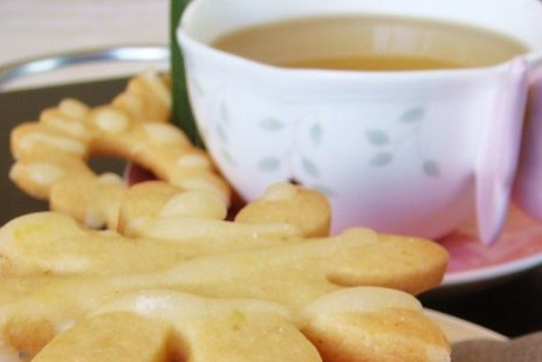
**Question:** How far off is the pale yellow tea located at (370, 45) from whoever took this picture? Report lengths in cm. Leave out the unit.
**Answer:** 36.6

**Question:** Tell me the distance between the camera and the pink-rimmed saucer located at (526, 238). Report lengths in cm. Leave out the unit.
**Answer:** 35.5

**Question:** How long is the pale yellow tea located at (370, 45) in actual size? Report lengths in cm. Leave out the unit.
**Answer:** 8.4

